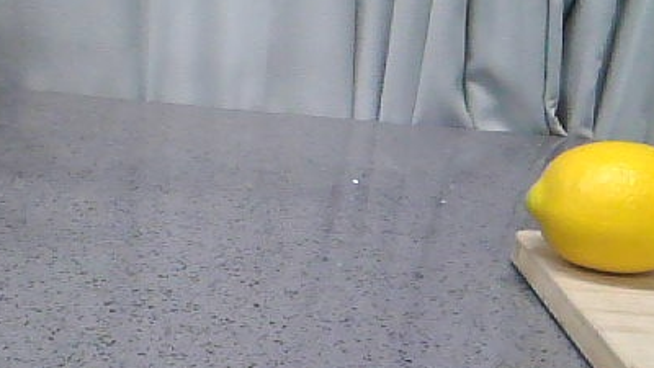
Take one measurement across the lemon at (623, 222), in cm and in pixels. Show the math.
Real size ≈ 6.3 cm
Edges: (623, 141), (623, 272)
Apparent size = 272 - 141 = 131 px
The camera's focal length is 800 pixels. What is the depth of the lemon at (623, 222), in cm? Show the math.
Distance = focal length × real size / apparent size = 800 × 6.3 / 131 = 38.5 cm
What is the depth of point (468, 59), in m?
0.77
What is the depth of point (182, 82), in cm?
77.6
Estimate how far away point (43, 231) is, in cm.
44.2
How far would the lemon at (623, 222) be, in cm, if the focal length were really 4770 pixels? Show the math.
Distance = focal length × real size / apparent size = 4770 × 6.3 / 131 = 229.4 cm
